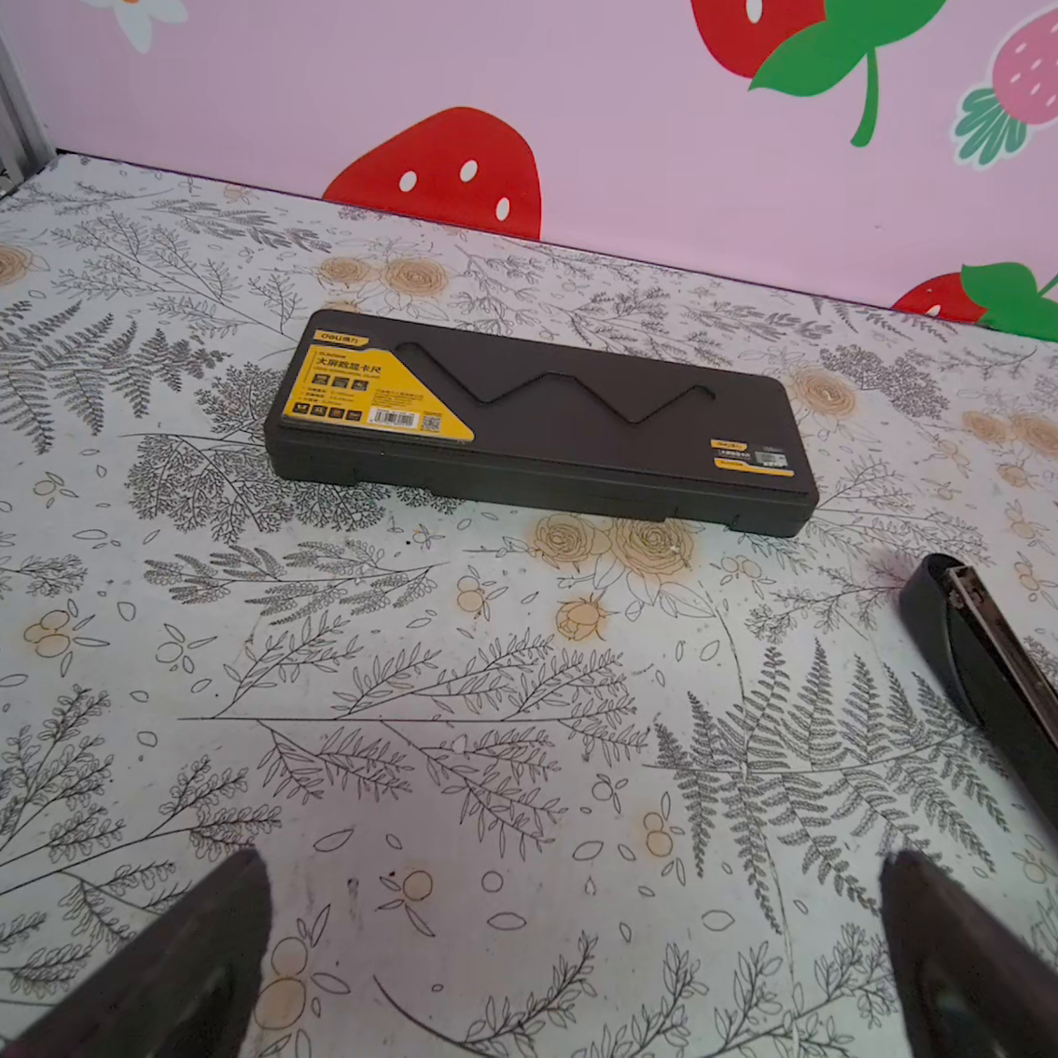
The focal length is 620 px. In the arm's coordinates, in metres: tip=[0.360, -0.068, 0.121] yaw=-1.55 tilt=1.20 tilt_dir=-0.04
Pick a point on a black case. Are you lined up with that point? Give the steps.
Black case: at (603, 434)
Going straight down, the gripper lands at: (511, 1002)
Gap right in the picture ≈ 0.027 m
Gap up in the picture ≈ 0.198 m
Picture right, in the arm's axes = (cos(yaw), sin(yaw)) = (cos(-1.55), sin(-1.55)) = (0.021, -1.000)
Picture up, in the arm's axes = (-sin(yaw), cos(yaw)) = (1.000, 0.021)
Move = gap right × picture right + gap up × picture up = 0.027 × (0.021, -1.000) + 0.198 × (1.000, 0.021) = (0.199, -0.023) m
Goal = tip + move = (0.360, -0.068) + (0.199, -0.023) = (0.559, -0.091) m
Length of the move = √(0.199² + (-0.023)²) = 0.200 m
Lined up (within 0.02 m)? 0.200 ≥ 0.02, so no
